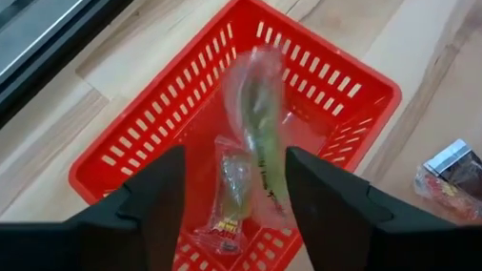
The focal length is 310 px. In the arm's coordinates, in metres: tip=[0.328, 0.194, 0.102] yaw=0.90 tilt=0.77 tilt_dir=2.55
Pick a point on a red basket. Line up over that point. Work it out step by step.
Red basket: pixel (342, 101)
Where the gripper would land: (236, 195)
Offset right in the image ≈ 0.069 m
Offset up in the image ≈ 0.053 m
Image right, in the arm's axes = (cos(yaw), sin(yaw)) = (cos(0.90), sin(0.90)) = (0.622, 0.783)
Image up, in the arm's axes = (-sin(yaw), cos(yaw)) = (-0.783, 0.622)
Move = offset right × image right + offset up × image up = 0.069 × (0.622, 0.783) + 0.053 × (-0.783, 0.622) = (0.001, 0.087) m
Goal = tip + move = (0.328, 0.194) + (0.001, 0.087) = (0.329, 0.281) m
Length of the move = √(0.001² + 0.087²) = 0.087 m
Lined up before moving (within 0.02 m)? 0.087 ≥ 0.02, so no
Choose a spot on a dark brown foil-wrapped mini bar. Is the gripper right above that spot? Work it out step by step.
Dark brown foil-wrapped mini bar: pixel (456, 165)
Where the gripper would land: (236, 195)
Offset right in the image ≈ 0.142 m
Offset up in the image ≈ 0.017 m
Image right, in the arm's axes = (cos(yaw), sin(yaw)) = (cos(0.90), sin(0.90)) = (0.622, 0.783)
Image up, in the arm's axes = (-sin(yaw), cos(yaw)) = (-0.783, 0.622)
Move = offset right × image right + offset up × image up = 0.142 × (0.622, 0.783) + 0.017 × (-0.783, 0.622) = (0.075, 0.122) m
Goal = tip + move = (0.328, 0.194) + (0.075, 0.122) = (0.403, 0.316) m
Length of the move = √(0.075² + 0.122²) = 0.143 m
Lined up (within 0.02 m)? 0.143 ≥ 0.02, so no
